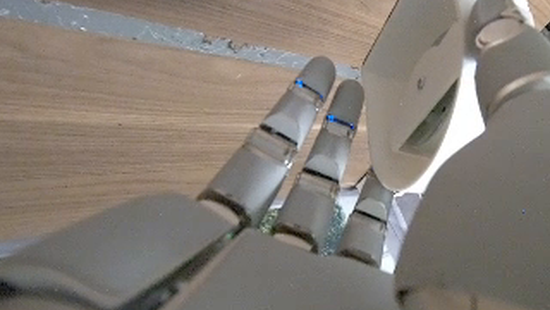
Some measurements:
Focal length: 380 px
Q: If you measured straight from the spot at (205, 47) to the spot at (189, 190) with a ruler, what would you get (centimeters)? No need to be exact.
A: Somewhere around 22 cm.
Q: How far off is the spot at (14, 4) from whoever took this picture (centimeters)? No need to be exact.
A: Looks like 30 cm.
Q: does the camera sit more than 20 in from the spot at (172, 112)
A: No
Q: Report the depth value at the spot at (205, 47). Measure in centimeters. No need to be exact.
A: I'd estimate 38 cm.
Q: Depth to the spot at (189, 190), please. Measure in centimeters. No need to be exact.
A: Roughly 55 cm.
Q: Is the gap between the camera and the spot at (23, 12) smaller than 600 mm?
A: Yes
